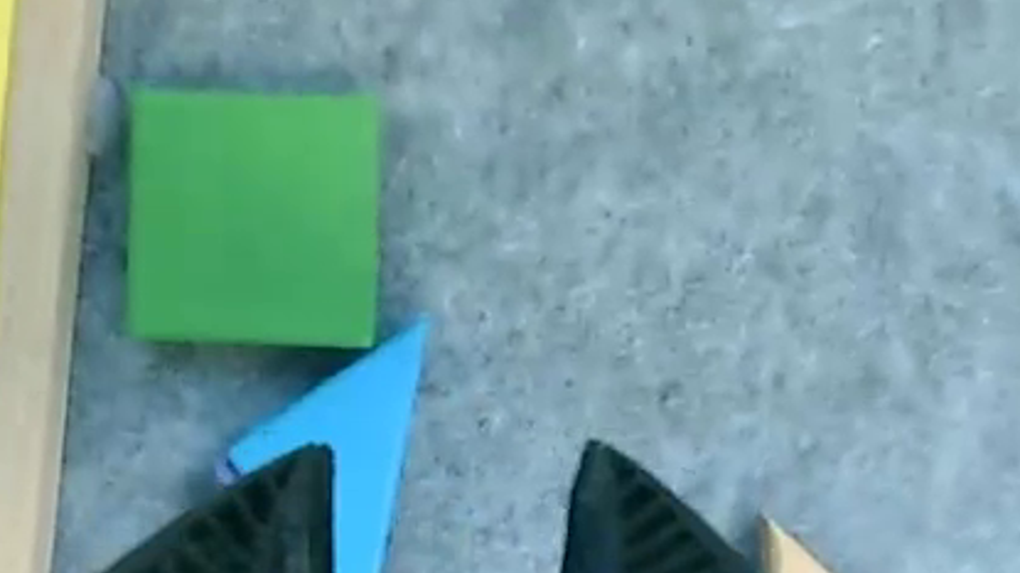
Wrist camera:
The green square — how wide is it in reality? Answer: 1.4 inches
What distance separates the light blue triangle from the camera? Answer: 6.3 inches
